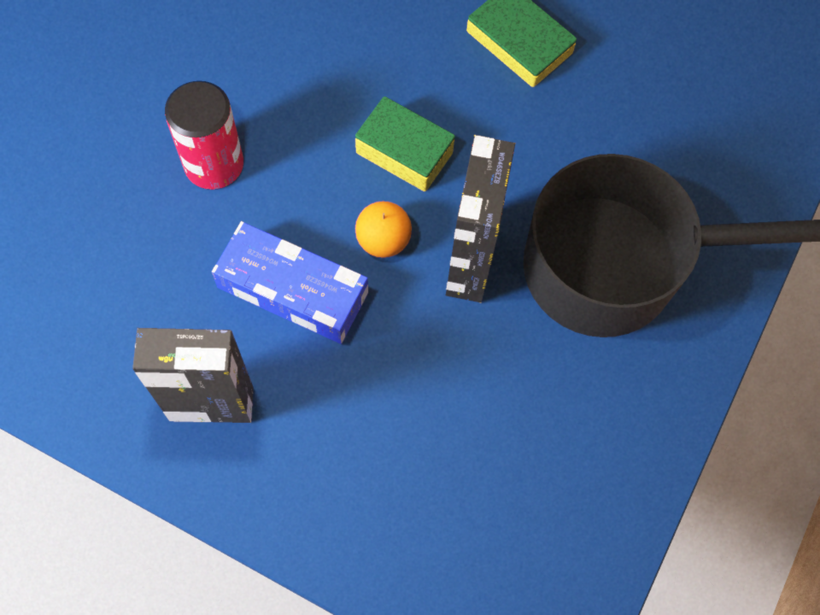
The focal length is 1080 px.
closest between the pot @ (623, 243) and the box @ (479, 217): The box.
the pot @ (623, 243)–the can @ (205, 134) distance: 18.1 in.
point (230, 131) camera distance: 43.7 in.
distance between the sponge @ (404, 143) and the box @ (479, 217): 9.0 in.
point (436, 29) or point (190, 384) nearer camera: Point (190, 384).
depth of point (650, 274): 45.9 in.
